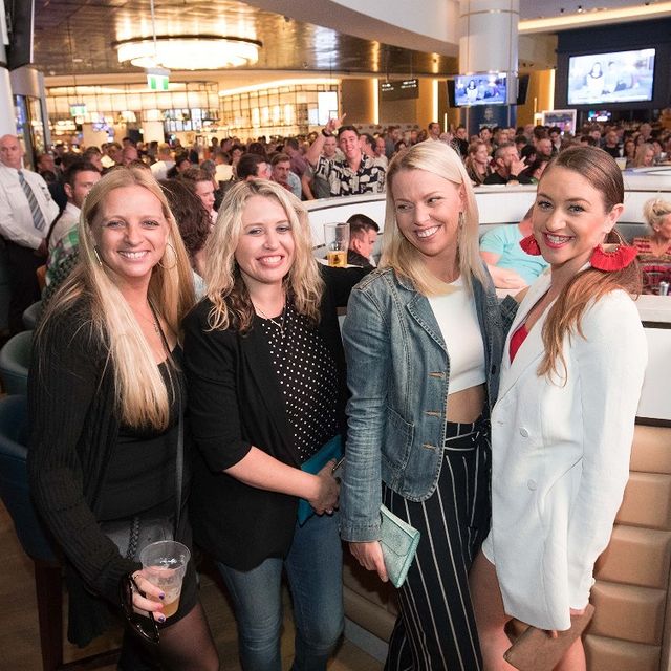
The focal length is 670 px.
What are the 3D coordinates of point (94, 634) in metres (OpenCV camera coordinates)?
(-0.60, 0.75, 1.68)

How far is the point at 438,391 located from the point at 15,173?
5.45m

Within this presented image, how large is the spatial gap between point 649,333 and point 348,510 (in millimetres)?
878

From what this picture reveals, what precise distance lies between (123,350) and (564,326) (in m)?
0.95

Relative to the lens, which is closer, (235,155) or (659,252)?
(659,252)

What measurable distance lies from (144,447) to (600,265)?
1.10 m

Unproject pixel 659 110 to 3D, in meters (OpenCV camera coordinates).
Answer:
(8.75, -6.06, 18.12)

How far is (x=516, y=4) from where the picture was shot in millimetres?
13492

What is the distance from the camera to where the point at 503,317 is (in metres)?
1.78

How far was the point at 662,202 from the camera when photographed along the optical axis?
174 inches

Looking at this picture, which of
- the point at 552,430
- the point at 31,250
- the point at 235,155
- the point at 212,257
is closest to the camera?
the point at 552,430

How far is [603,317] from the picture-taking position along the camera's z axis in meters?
1.29

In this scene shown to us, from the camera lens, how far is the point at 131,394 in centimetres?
150

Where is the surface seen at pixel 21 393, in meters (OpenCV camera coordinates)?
(-1.00, 0.18, 2.13)

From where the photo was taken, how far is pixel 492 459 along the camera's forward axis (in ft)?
5.01

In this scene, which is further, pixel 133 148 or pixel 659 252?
pixel 133 148

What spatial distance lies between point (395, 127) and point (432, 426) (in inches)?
623

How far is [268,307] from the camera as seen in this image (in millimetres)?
1693

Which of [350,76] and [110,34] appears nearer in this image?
[110,34]

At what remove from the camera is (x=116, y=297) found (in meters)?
1.57

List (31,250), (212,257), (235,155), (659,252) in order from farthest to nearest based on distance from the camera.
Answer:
(235,155) → (31,250) → (659,252) → (212,257)

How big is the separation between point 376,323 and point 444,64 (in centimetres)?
2394

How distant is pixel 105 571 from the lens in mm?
1455
